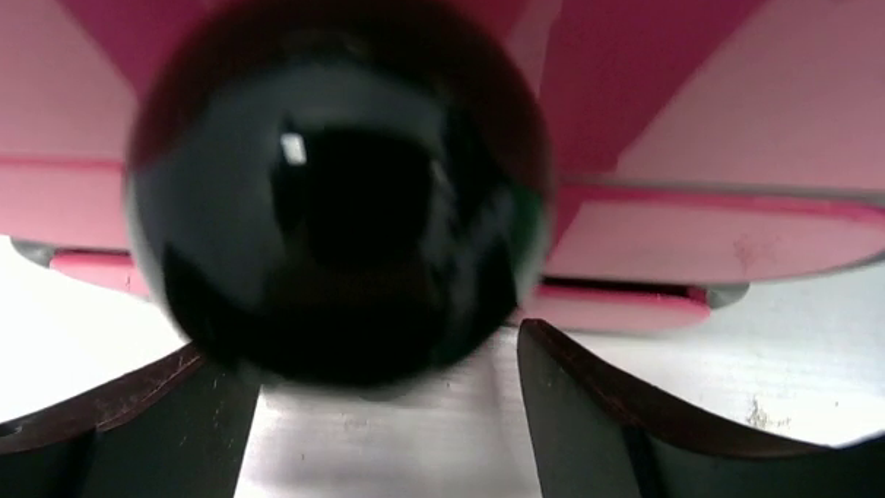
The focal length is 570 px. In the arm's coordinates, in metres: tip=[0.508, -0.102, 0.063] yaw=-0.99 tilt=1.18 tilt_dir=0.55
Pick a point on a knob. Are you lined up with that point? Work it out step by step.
Knob: at (338, 183)
Going straight down, the gripper lands at: (391, 329)
Gap right in the picture ≈ -0.009 m
Gap up in the picture ≈ 0.004 m
Picture right, in the arm's axes = (cos(yaw), sin(yaw)) = (cos(-0.99), sin(-0.99)) = (0.549, -0.836)
Picture up, in the arm's axes = (-sin(yaw), cos(yaw)) = (0.836, 0.549)
Move = gap right · picture right + gap up · picture up = -0.009 · (0.549, -0.836) + 0.004 · (0.836, 0.549) = (-0.002, 0.010) m
New position = tip + move = (0.508, -0.102) + (-0.002, 0.010) = (0.506, -0.092) m
Distance to move = √((-0.002)² + 0.010²) = 0.010 m
Lined up (within 0.02 m)? 0.010 < 0.02, so yes
